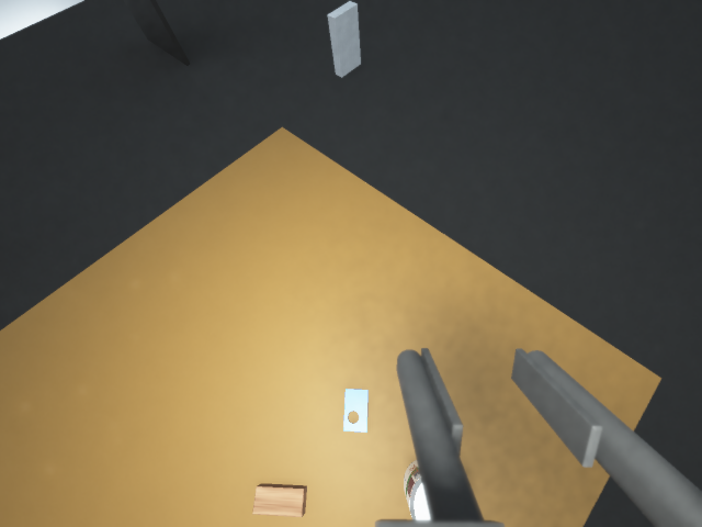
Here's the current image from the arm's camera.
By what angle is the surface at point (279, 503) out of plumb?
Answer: ~90 deg.
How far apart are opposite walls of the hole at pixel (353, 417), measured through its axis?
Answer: ~0.02 m.
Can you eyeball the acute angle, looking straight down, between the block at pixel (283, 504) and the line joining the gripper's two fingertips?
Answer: ~1 deg.
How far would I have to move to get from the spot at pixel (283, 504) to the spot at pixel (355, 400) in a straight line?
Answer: ~0.17 m.
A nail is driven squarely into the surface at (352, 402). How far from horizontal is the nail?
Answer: ~90 deg.
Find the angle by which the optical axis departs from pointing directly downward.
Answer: ~28 deg.
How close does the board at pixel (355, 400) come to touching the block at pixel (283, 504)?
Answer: ~0.09 m.
